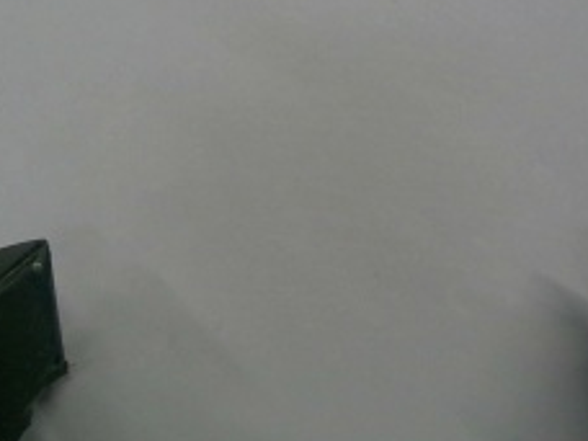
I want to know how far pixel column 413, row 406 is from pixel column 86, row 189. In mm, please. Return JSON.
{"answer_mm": 87}
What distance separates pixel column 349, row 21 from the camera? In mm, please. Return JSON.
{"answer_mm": 150}
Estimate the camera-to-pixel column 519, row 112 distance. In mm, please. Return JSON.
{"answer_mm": 141}
